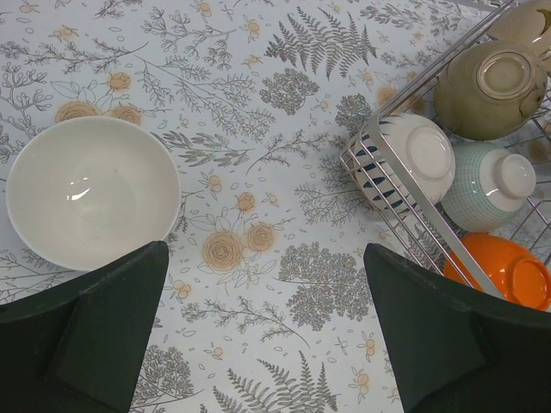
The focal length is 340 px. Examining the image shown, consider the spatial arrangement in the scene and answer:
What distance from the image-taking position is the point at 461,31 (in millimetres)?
500

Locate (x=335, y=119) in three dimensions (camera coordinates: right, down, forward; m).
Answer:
(0.079, -0.107, 0.400)

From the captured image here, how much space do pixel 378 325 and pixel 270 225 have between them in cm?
16.1

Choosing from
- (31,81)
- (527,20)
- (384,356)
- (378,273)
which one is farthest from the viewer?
(527,20)

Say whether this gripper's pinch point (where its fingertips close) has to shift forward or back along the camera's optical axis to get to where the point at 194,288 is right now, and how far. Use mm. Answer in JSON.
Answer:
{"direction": "forward", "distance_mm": 166}

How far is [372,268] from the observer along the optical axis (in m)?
0.14

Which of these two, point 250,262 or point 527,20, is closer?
point 250,262

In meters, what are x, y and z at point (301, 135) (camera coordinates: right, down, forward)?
(0.037, -0.084, 0.382)

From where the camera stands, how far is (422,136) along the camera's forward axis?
1.084 feet

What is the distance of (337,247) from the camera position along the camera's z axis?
36.8 cm

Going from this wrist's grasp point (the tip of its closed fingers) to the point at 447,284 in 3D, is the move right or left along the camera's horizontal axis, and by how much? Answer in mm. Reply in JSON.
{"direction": "right", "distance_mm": 52}

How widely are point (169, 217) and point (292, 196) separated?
0.474 ft

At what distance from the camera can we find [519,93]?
1.110 ft

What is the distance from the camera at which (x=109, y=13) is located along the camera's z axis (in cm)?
34.2

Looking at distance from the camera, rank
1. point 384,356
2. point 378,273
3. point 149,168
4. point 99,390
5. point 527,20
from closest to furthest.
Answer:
point 99,390, point 378,273, point 149,168, point 384,356, point 527,20

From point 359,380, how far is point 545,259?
1.085 ft

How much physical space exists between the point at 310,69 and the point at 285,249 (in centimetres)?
21.8

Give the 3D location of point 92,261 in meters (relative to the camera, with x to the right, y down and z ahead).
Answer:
(-0.133, 0.039, 0.253)

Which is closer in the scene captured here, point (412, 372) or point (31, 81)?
point (412, 372)

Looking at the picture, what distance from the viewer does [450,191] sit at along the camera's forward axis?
1.234 feet

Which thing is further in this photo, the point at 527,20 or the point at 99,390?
the point at 527,20

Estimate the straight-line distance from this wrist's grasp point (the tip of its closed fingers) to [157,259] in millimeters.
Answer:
46

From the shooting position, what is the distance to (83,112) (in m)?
0.32

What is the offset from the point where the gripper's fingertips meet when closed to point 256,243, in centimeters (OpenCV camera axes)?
(-1.0, 1.7, 19.3)

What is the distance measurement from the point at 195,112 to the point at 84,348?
0.30 metres

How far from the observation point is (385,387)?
1.162 ft

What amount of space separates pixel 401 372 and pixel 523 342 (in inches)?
2.41
